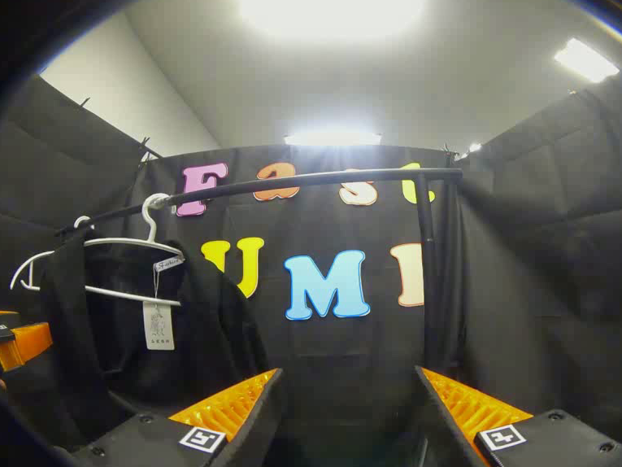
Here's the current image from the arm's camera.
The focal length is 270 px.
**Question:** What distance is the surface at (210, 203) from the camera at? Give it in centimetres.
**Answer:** ~121.1 centimetres

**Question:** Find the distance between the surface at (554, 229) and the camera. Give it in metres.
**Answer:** ~0.550 metres

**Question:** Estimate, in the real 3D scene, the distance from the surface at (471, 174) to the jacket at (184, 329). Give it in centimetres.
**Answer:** ~124.8 centimetres

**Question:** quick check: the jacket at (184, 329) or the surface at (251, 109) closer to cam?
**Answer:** The jacket at (184, 329)

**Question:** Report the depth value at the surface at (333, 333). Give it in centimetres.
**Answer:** ~92.7 centimetres

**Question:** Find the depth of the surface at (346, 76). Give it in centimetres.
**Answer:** ~202.1 centimetres

